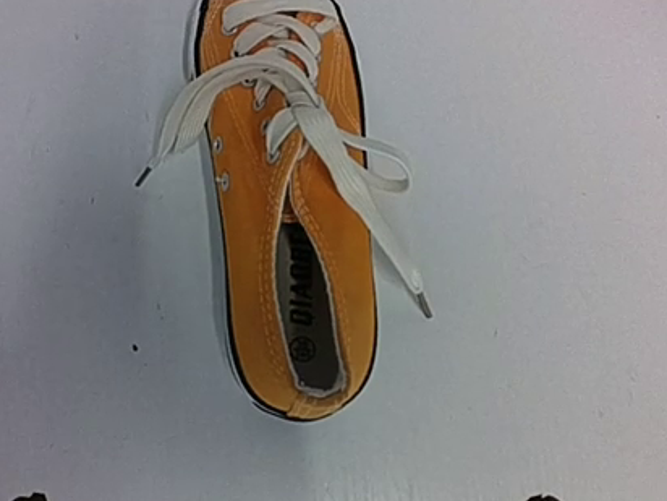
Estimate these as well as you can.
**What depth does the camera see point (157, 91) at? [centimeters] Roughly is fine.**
Roughly 28 cm

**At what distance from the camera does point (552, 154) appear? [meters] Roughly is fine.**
Roughly 0.31 m

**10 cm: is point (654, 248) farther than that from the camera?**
Yes

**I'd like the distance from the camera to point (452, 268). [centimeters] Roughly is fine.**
Roughly 28 cm

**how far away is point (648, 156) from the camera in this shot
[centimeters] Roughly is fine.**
Roughly 33 cm

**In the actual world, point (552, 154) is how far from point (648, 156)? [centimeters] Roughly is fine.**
Roughly 8 cm

